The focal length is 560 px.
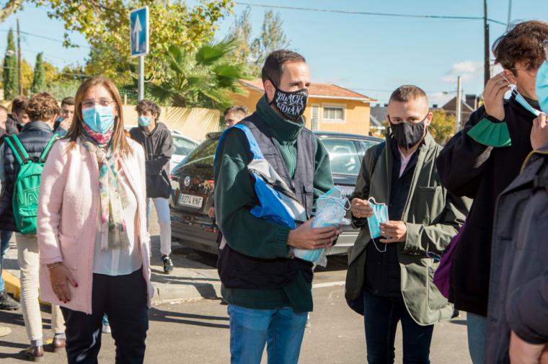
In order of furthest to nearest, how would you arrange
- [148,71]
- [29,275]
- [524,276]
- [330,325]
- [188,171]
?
[148,71], [188,171], [330,325], [29,275], [524,276]

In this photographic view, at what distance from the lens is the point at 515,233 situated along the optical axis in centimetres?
163

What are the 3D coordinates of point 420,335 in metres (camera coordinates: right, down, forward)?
(0.80, 0.84, 3.08)

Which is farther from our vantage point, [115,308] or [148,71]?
[148,71]

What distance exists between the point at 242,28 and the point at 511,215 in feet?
160

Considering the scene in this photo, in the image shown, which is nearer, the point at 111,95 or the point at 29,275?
the point at 111,95

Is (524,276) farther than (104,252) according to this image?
No

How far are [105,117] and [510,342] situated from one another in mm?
2379

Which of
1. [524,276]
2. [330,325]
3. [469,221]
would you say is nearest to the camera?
[524,276]

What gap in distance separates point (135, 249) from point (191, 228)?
3.90m

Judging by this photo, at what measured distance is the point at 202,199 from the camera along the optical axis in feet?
22.5

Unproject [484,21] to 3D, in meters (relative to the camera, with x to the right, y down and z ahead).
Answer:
(9.94, -7.58, 26.58)

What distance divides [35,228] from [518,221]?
363cm

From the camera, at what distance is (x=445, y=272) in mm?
2439

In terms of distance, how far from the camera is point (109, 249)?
3.04 meters

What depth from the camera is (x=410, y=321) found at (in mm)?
3104

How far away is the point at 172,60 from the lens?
23.6 metres

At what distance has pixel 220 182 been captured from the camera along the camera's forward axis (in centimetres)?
257

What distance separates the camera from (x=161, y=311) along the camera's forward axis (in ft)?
19.0

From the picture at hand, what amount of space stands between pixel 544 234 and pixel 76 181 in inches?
92.2

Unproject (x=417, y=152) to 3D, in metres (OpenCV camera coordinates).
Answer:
(0.83, -0.17, 3.25)

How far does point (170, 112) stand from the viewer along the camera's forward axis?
25.7 metres

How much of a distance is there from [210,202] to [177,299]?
1.22m
